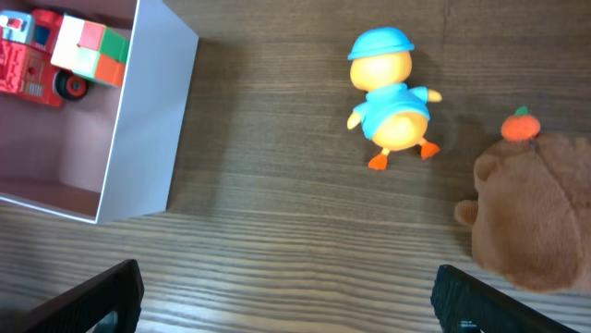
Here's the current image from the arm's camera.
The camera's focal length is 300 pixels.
Which direction, left or right as seen by the camera, moves the red plastic toy near (33, 80) horizontally farther from the brown plush toy near (528, 216)?
left

If I tell someone to run a cable straight from the camera to one object, which needs more cable, the brown plush toy near (528, 216) or the red plastic toy near (33, 80)?
the red plastic toy

Which side of the brown plush toy near (528, 216), right or left as the camera sees it, would you poke so that it slides closer to the red plastic toy near (33, 80)?
right

Sorting the brown plush toy near (528, 216) and the red plastic toy near (33, 80) by pixel row counted from the top, smallest first, which ends up first in the list: the brown plush toy near (528, 216) or the red plastic toy near (33, 80)?
the red plastic toy

